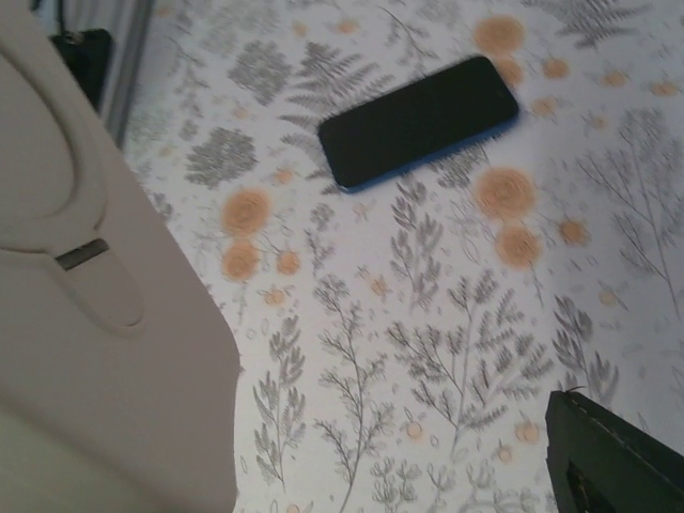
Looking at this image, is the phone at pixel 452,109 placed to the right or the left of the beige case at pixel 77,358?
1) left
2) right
2) right
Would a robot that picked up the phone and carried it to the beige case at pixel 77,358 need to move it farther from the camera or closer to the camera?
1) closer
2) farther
1) closer
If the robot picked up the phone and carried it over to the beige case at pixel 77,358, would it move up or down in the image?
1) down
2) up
1) down
